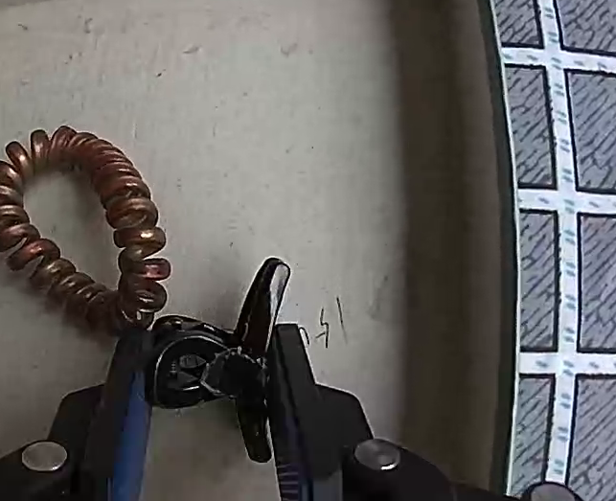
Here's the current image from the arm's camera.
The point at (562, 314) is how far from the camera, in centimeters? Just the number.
13.3
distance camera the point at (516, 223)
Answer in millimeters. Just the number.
103
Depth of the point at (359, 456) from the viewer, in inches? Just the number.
3.1
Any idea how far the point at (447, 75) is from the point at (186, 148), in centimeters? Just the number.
6.9
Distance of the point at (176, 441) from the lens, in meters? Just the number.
0.129
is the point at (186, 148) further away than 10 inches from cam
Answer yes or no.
No.
